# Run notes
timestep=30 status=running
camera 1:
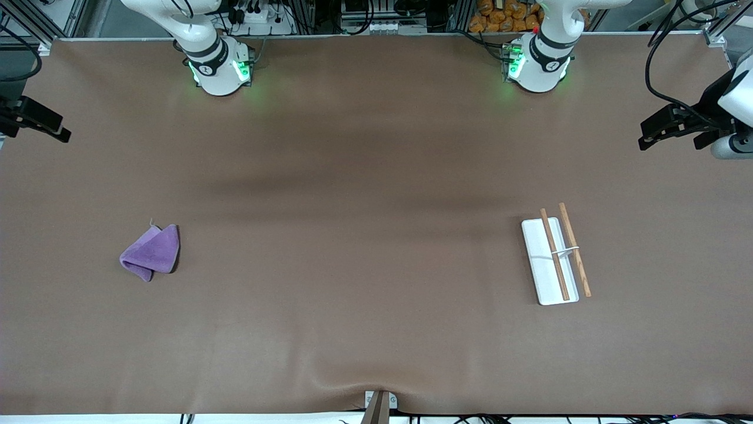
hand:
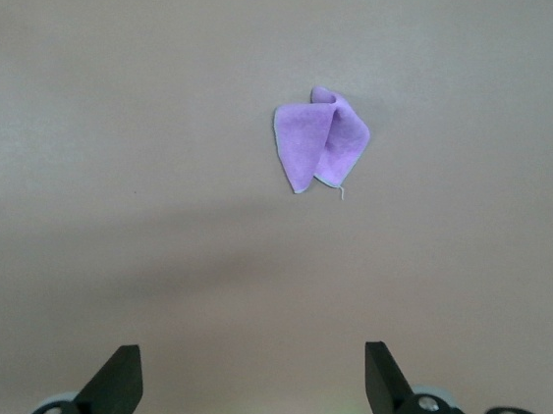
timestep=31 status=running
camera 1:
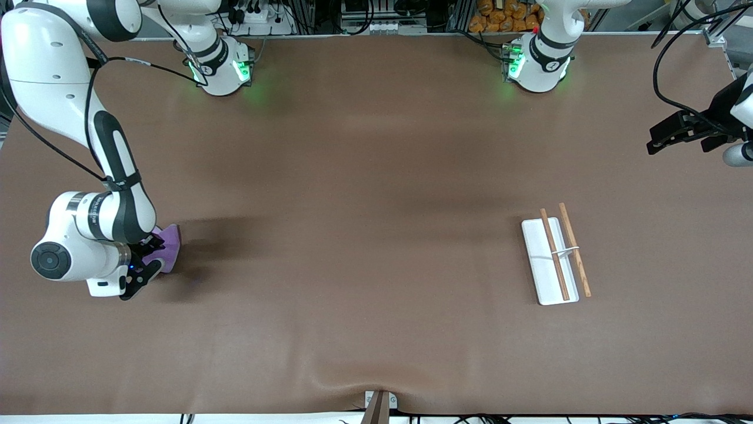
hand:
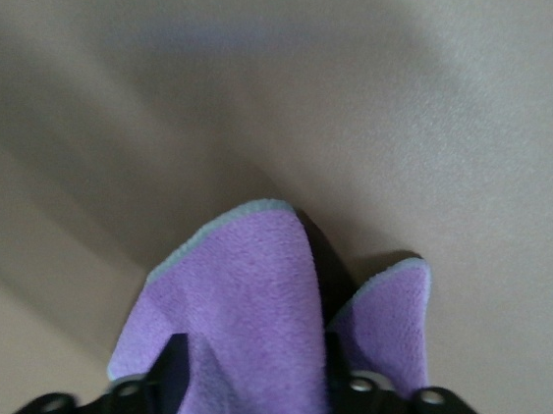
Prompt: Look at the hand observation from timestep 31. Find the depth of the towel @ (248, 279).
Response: Estimated at 0.138 meters.

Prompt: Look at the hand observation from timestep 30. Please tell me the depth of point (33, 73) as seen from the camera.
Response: The camera is 0.600 meters from point (33, 73).

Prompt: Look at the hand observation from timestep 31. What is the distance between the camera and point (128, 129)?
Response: I'd estimate 0.156 meters.

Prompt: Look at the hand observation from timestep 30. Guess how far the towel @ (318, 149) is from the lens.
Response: Maybe 0.588 meters.

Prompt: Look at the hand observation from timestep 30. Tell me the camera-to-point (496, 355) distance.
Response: About 0.664 meters from the camera.

